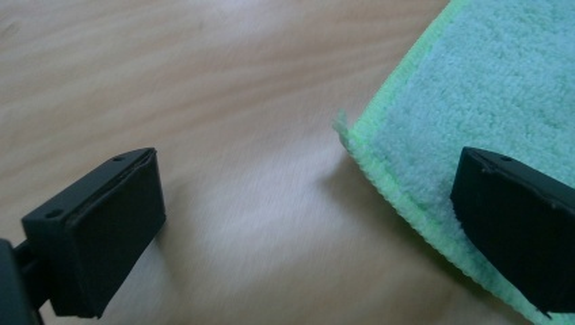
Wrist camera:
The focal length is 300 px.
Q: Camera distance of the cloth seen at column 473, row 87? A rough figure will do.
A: 103 mm
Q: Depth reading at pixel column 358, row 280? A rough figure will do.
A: 90 mm
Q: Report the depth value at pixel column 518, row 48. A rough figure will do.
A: 110 mm
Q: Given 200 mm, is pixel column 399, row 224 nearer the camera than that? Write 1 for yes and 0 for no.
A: 1
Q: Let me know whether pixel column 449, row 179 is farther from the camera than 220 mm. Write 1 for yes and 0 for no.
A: 0
